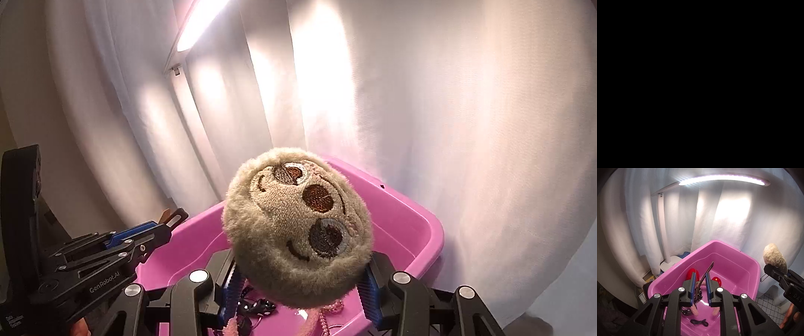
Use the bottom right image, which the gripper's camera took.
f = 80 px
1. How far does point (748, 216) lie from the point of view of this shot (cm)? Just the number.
21.8
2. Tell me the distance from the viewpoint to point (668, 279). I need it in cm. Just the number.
21.5
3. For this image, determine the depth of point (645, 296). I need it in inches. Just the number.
11.2
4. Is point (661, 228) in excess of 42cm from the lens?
No.
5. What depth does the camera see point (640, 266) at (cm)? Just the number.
34.5
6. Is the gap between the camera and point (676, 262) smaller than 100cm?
Yes.
